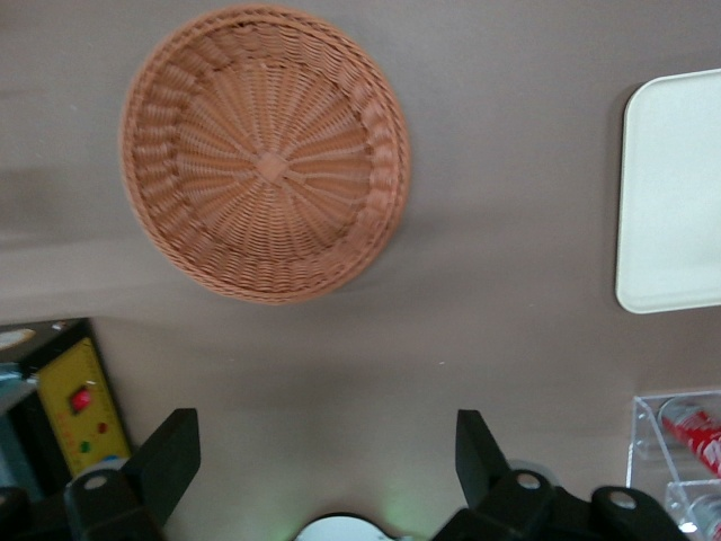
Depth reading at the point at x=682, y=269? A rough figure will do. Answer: 52 cm
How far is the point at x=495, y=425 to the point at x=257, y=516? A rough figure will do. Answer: 38 cm
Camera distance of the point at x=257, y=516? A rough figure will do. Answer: 66 cm
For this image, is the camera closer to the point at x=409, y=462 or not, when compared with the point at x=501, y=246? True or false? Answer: false
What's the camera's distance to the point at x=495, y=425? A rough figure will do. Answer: 60 cm
